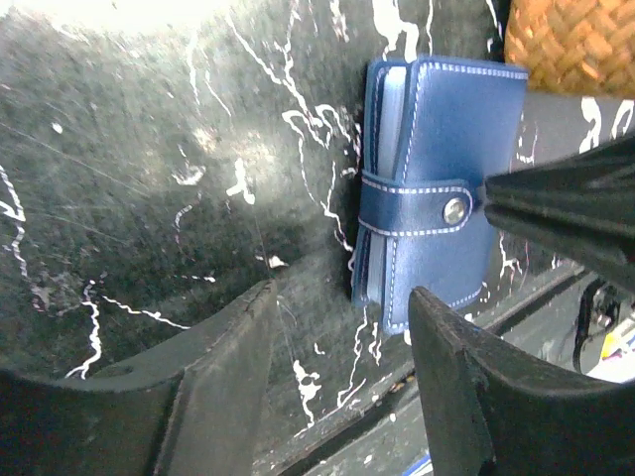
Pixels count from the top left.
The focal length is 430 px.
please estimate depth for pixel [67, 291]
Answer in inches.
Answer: 5.2
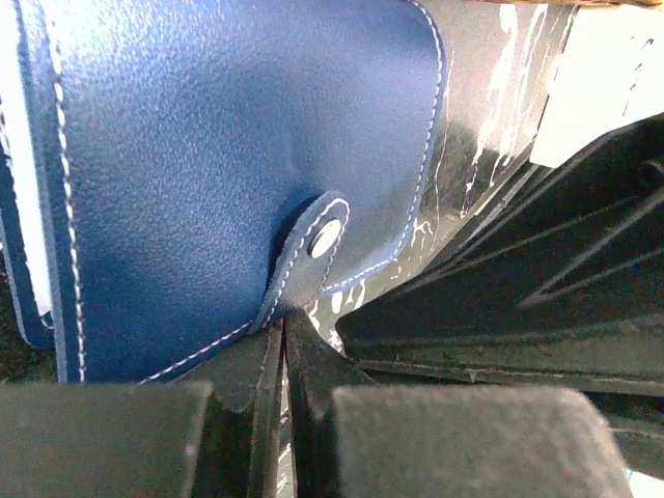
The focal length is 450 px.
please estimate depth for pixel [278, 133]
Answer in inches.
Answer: 3.5
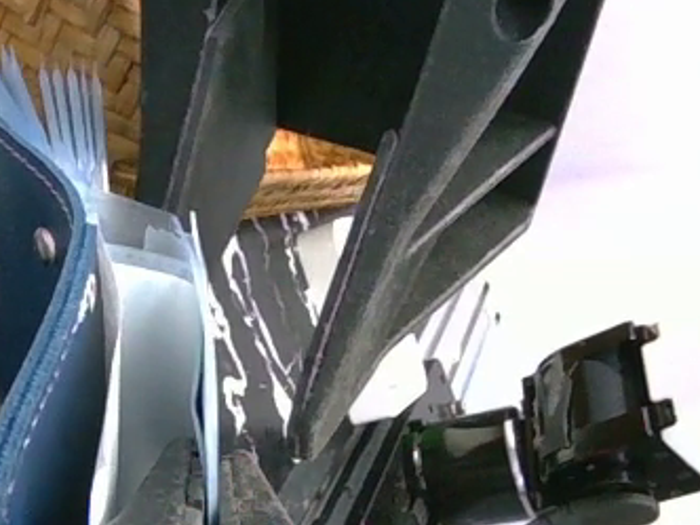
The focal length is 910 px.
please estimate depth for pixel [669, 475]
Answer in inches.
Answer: 17.4
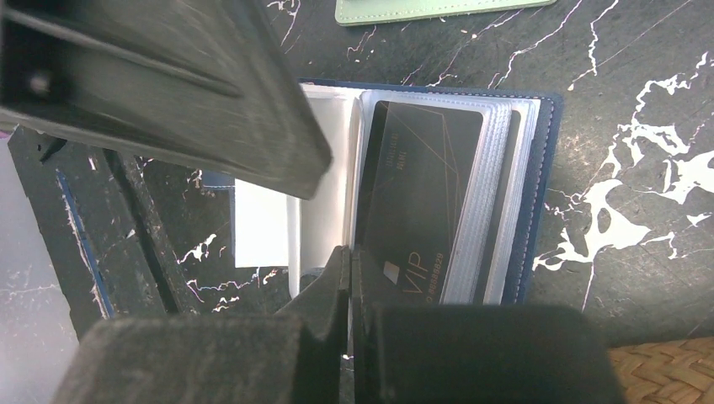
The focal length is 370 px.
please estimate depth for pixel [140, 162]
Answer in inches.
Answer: 10.9
